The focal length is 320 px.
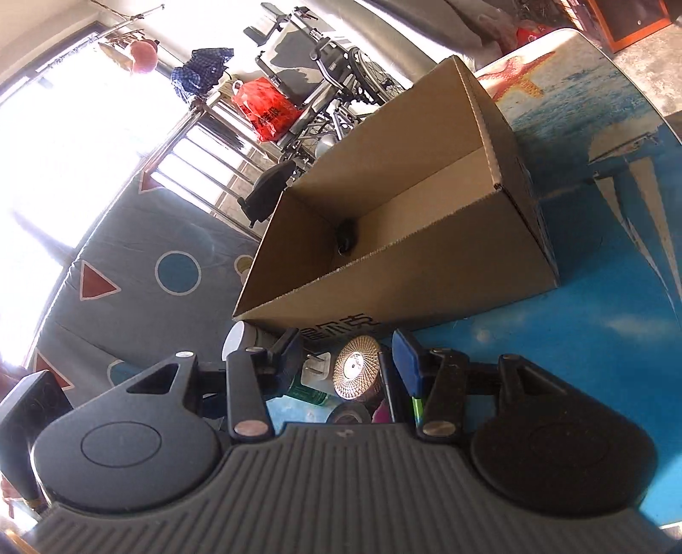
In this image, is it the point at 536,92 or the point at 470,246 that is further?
the point at 536,92

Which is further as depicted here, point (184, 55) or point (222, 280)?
point (184, 55)

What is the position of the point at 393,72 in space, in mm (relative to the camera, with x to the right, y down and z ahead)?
(205, -808, 1185)

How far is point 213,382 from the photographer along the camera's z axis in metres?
0.08

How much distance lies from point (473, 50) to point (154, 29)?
2176 mm

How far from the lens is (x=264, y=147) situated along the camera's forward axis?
2016mm

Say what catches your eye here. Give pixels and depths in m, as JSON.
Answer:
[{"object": "gold ribbed disc", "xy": [357, 367], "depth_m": 0.271}]

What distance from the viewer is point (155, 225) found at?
1.35m

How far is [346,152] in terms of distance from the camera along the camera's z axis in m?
0.41

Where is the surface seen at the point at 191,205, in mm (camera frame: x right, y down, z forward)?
(-805, -294, 1510)

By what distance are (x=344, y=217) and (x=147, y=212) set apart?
1.28m

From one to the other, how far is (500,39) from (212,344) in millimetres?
1930

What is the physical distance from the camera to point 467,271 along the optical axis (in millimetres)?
210

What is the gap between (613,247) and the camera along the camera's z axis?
0.588 ft

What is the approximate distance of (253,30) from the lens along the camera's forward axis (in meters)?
1.54

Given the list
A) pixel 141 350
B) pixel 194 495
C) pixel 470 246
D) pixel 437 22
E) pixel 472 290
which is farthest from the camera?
pixel 141 350

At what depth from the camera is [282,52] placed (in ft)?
5.11

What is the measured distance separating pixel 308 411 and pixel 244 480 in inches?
13.78
